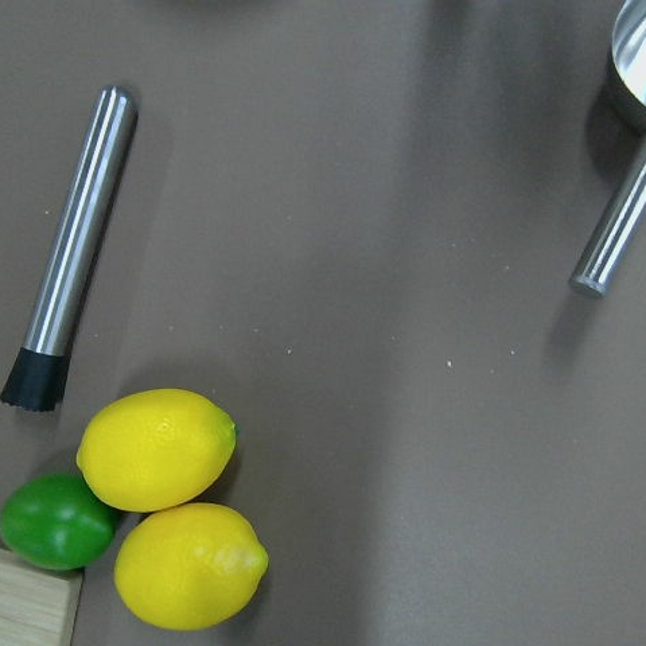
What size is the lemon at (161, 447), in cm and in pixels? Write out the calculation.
True size ≈ 8.5 cm
Opposite edges: (79, 468), (234, 429)
Size in pixels = √((234 − 79)² + (468 − 429)²) = 160 px
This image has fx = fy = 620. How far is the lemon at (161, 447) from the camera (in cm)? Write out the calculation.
Depth = focal length × true size ÷ size in pixels = 620 × 8.5 ÷ 160 = 32.9 cm
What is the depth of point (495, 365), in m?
0.366
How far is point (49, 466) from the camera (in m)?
0.399
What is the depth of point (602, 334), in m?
0.359
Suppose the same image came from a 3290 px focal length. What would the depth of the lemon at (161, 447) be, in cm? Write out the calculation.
Depth = focal length × true size ÷ size in pixels = 3290 × 8.5 ÷ 160 = 174.8 cm
